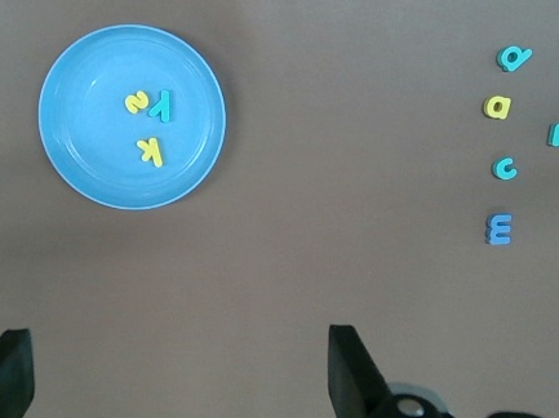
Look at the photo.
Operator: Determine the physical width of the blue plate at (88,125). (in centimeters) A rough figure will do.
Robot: It's about 20 centimeters across.
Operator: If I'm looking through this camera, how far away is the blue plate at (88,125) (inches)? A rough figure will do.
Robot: About 22 inches.
